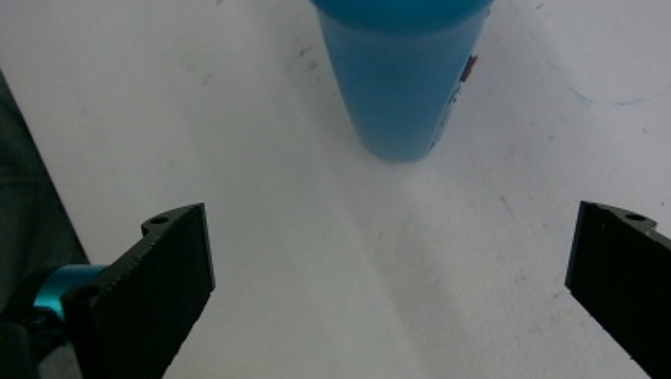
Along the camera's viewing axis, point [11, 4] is 27.0 cm out.
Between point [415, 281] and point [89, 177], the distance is 21.4 cm.
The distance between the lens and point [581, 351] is 19.4 cm.
